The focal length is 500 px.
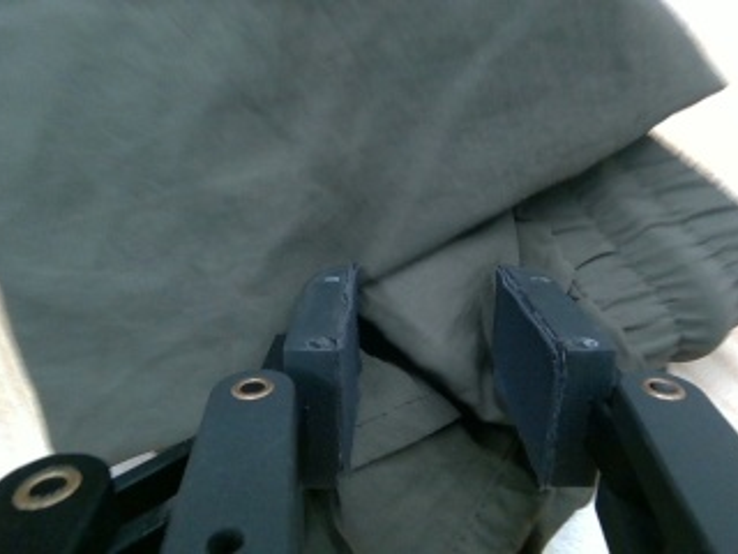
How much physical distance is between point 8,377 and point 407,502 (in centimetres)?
14.4

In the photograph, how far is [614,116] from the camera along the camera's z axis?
121mm

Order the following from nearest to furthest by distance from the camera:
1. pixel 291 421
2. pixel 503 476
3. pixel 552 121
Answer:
pixel 291 421 → pixel 503 476 → pixel 552 121

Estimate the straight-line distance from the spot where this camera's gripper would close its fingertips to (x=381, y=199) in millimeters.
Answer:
31

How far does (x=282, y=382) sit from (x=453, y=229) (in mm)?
68

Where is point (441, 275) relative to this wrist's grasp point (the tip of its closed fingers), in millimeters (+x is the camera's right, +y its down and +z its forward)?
(6, -7, 15)

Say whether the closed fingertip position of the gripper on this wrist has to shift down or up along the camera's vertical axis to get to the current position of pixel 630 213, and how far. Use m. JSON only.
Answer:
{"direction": "up", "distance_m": 0.024}

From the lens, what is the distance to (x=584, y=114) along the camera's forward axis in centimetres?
12.0

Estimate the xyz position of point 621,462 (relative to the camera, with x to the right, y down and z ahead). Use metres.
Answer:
(0.034, 0.025, 0.066)

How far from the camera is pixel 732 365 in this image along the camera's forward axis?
0.13m

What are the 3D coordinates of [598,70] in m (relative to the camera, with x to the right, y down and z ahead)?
(0.054, -0.049, 0.116)

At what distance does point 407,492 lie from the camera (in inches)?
3.77

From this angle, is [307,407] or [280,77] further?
[280,77]

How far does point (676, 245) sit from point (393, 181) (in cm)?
7.0

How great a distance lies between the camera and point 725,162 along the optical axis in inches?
6.53

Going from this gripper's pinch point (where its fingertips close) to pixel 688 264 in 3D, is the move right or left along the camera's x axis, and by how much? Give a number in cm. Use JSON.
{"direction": "right", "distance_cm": 6.1}

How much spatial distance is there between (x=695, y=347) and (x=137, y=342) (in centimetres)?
13.9

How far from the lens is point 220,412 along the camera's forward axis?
0.212 feet

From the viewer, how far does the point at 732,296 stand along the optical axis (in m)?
0.11

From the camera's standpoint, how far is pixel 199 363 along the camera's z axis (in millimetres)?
132

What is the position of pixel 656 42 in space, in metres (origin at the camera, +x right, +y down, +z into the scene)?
(0.068, -0.056, 0.116)

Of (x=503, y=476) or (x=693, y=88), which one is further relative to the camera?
(x=693, y=88)

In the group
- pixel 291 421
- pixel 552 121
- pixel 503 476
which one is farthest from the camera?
pixel 552 121

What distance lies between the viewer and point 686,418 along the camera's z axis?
6.1cm

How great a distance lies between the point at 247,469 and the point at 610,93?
0.12m

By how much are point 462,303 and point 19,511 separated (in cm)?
9.3

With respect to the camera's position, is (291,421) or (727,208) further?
(727,208)
